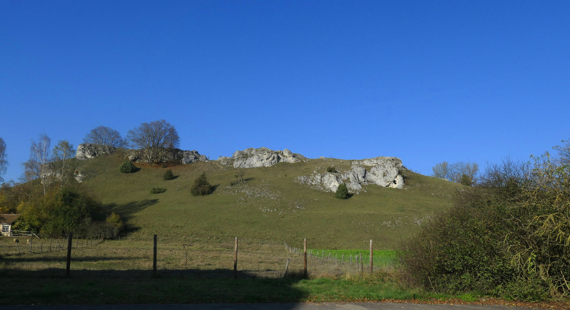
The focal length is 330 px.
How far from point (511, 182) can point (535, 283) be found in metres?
4.29

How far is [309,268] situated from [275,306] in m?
7.74

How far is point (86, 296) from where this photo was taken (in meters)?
9.58

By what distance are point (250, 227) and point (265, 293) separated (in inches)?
1703

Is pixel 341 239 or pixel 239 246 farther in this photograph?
pixel 341 239

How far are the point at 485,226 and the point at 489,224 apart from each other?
15 centimetres

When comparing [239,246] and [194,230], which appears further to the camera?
[194,230]

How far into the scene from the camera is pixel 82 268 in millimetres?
15805

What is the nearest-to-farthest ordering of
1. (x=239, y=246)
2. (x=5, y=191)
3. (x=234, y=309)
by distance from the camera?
(x=234, y=309) → (x=239, y=246) → (x=5, y=191)

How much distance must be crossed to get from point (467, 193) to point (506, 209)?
8932 millimetres

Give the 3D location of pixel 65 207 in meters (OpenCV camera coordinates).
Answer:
(-30.23, 7.28, 44.97)

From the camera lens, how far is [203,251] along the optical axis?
28.6 metres

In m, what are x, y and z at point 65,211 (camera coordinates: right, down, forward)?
(-30.21, 7.82, 44.88)

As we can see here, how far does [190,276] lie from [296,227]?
40759mm

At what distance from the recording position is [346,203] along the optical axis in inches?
2621

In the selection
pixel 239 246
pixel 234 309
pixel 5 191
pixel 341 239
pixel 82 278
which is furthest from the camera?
pixel 5 191

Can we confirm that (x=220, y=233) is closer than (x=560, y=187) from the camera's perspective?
No

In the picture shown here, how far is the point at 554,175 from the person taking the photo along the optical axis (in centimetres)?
918

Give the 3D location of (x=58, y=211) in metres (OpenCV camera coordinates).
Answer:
(-30.96, 7.77, 44.59)

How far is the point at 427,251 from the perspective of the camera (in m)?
11.1

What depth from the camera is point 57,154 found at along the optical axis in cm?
5878

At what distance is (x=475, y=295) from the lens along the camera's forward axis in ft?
34.3

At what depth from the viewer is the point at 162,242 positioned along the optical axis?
4116 cm
